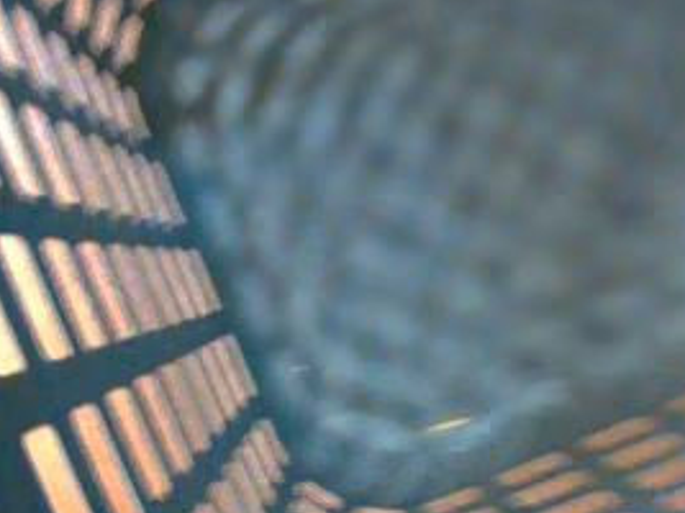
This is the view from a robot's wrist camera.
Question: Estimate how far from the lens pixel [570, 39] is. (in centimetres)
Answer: 31.7 cm

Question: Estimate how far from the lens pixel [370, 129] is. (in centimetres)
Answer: 31.5 cm

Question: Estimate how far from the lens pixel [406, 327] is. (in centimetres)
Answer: 31.4 cm

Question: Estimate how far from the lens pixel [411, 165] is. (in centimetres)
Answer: 31.5 cm

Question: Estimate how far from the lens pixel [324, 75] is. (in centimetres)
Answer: 31.5 cm

